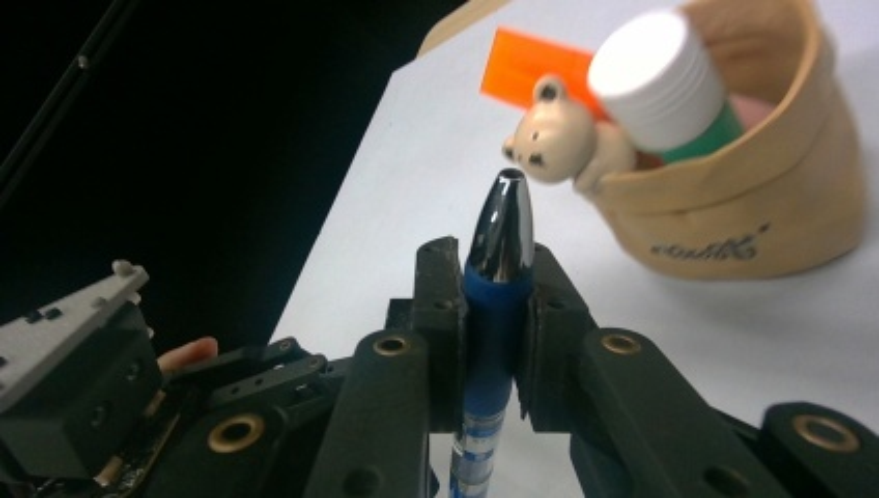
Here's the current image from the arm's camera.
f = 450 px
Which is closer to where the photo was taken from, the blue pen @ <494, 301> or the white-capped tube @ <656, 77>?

the blue pen

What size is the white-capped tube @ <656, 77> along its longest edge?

approx. 35 mm

